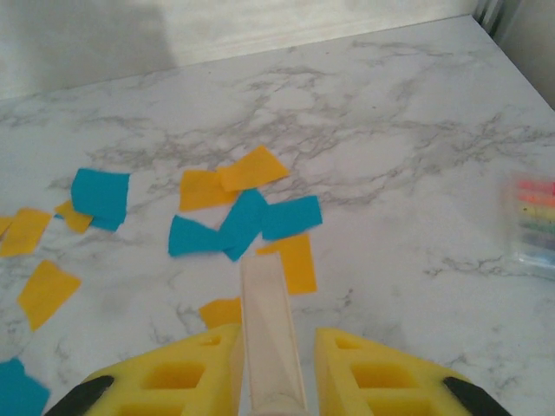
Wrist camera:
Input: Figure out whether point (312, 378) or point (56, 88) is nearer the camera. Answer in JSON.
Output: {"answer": "point (312, 378)"}
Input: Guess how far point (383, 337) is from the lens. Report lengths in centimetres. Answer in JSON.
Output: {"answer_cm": 26.1}
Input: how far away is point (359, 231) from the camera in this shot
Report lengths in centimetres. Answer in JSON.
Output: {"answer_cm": 31.0}
